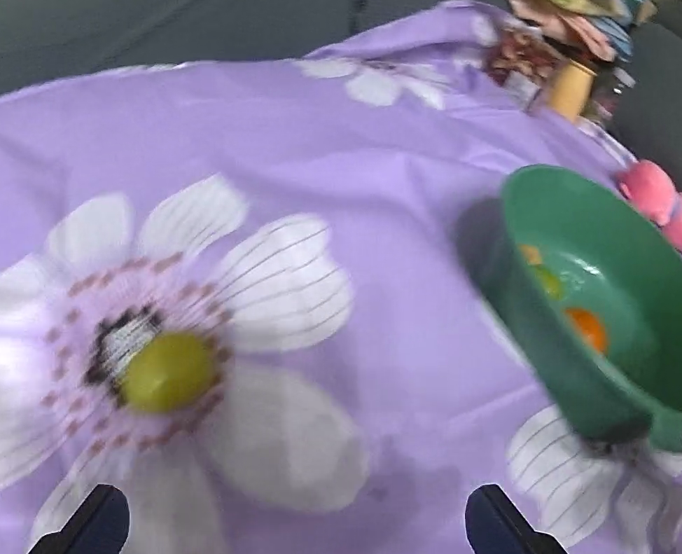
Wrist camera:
**I need the depth offset of point (328, 209) relative to the lone green fruit @ (166, 373), please. In centimetres, please. Answer in JSON.**
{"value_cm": 9.1}

**For this image, is the purple flowered tablecloth @ (373, 153) less than 50 cm away from the camera? Answer in JSON.**
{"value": true}

**What is the depth value of point (423, 486), in centimetres? Answer in JSON.**
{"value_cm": 18.6}

**distance from camera to point (248, 281), in centimetres? Answer in JSON.**
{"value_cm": 22.1}

